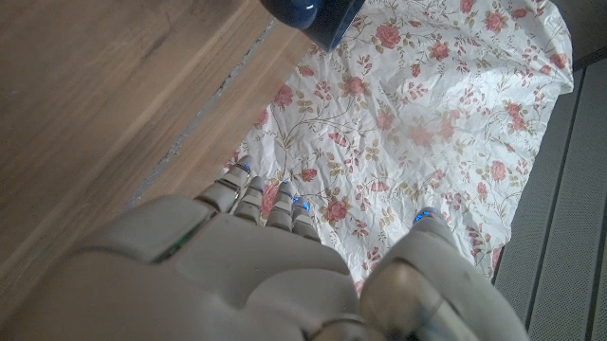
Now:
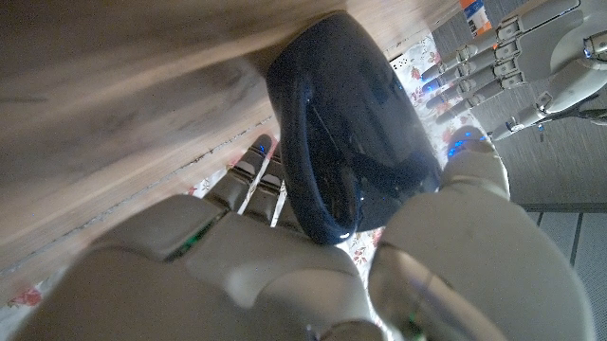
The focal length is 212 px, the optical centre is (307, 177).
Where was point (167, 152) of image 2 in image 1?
[190, 53]
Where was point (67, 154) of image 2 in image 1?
[126, 12]
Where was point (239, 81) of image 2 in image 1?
out of view
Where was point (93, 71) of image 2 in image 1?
out of view
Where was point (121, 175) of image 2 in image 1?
[168, 75]
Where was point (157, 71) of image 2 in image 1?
out of view
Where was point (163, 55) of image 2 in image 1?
out of view
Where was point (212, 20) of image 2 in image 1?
out of view
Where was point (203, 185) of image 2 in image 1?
[243, 147]
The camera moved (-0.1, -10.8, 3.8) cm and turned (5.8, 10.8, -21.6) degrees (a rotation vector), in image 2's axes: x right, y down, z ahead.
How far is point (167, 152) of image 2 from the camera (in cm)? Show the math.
Same point in image 1: (190, 53)
Lens distortion: small, but non-square pixels can throw off triangulation
Estimated depth ≈ 14.7 cm
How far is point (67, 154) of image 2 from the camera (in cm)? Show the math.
Same point in image 1: (126, 12)
Lens distortion: small, but non-square pixels can throw off triangulation
Estimated depth ≈ 7.9 cm
